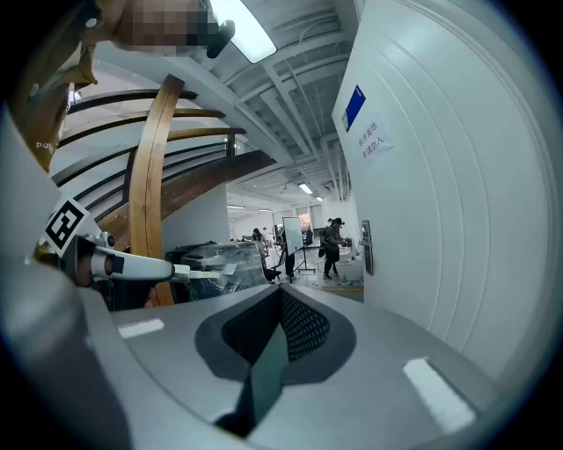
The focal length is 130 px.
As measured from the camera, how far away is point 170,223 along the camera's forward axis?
5.277 feet

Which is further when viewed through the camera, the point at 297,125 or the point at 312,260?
the point at 312,260

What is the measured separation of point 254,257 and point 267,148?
1497 mm

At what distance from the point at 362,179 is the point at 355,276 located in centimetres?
278.2

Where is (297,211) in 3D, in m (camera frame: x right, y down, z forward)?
(0.577, -0.402, 4.803)

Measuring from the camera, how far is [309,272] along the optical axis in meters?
3.748

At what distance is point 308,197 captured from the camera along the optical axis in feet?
14.204

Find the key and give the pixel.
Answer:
(193, 274)

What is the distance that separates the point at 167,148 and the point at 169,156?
0.140m

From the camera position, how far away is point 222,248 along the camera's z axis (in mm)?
1048

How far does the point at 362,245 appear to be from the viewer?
30.38 inches

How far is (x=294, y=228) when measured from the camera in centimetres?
336.1

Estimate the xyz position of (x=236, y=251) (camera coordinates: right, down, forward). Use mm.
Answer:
(-400, 258, 1112)

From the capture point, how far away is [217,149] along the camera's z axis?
2.614 m

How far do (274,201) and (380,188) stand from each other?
3754mm

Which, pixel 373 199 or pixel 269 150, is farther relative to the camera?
pixel 269 150

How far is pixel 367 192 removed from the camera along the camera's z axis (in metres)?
0.665

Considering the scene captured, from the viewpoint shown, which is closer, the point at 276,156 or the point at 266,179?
the point at 276,156
